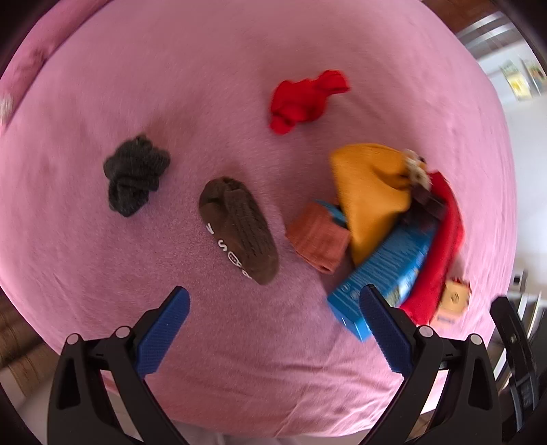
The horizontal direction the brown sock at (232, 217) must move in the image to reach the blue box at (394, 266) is right.
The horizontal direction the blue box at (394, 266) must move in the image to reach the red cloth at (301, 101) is left.
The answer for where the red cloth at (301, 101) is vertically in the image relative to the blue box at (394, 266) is up.
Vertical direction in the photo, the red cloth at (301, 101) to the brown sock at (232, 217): down.
